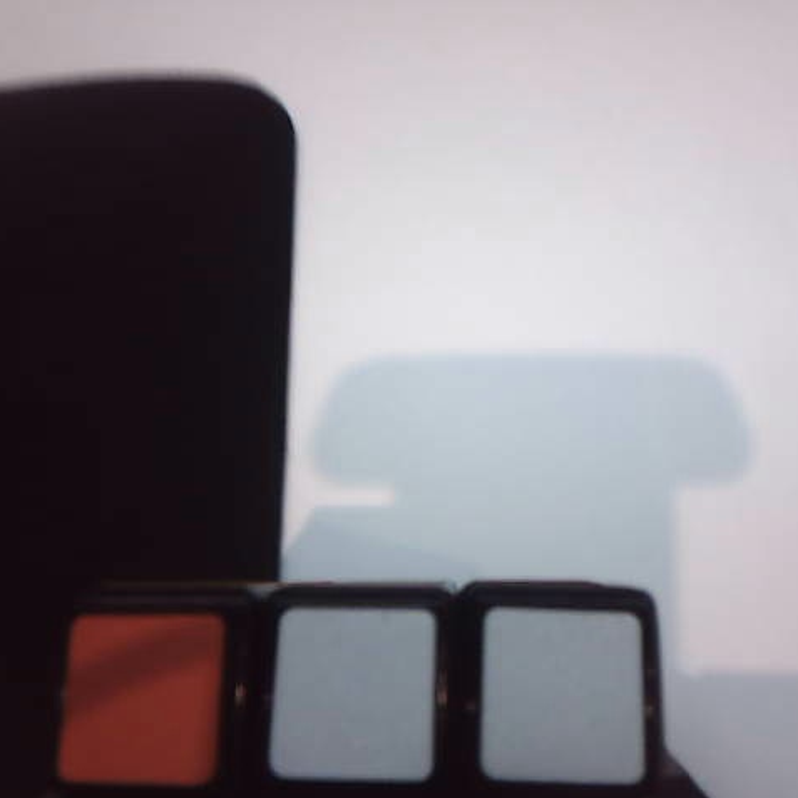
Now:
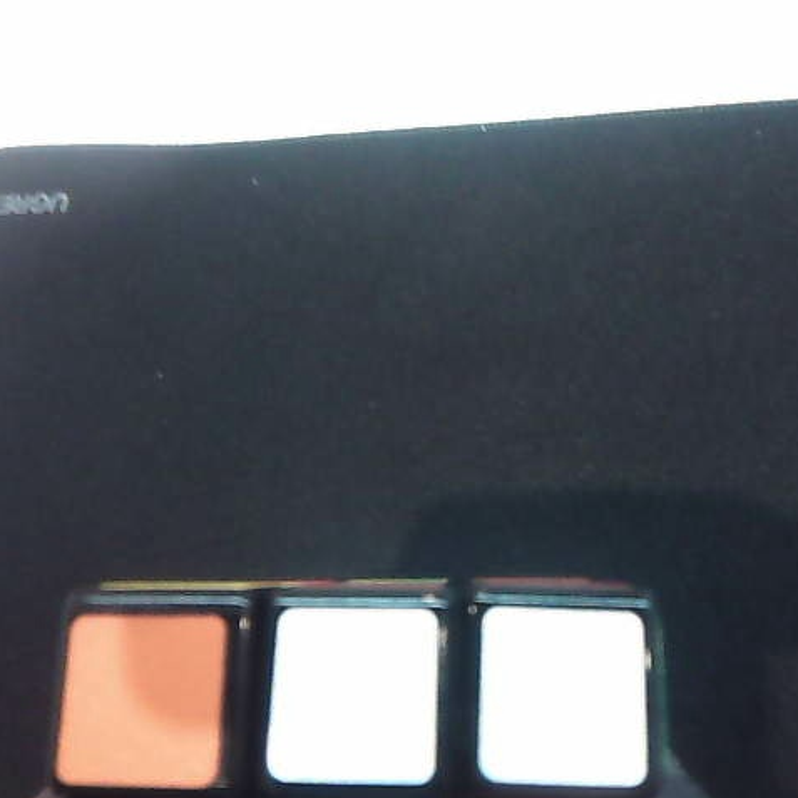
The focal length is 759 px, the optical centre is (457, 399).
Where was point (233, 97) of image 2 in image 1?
out of view
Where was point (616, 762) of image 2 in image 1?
moved
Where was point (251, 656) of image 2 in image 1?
on the gripper
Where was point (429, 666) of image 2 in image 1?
moved
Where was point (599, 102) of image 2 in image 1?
out of view
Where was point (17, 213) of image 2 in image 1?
out of view
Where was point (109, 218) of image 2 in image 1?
out of view
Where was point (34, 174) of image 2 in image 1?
out of view
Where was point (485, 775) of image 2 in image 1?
moved
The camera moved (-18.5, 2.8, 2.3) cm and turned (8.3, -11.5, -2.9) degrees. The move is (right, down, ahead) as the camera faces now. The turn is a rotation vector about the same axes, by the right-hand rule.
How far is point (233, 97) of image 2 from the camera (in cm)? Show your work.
Same point in image 1: out of view, so can't triangulate
Depth ≈ 23.6 cm
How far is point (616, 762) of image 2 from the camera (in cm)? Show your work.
Same point in image 1: it moved, so can't triangulate
Depth ≈ 8.3 cm
